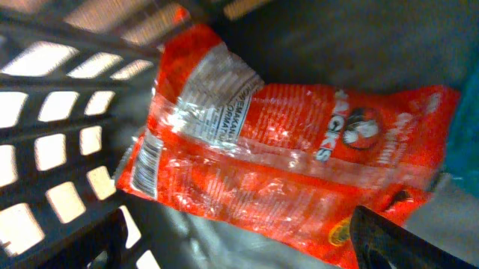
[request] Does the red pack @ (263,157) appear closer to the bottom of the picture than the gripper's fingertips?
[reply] No.
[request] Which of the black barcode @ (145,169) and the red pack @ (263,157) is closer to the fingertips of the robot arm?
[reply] The red pack.
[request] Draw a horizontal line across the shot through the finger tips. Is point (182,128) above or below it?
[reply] Above.
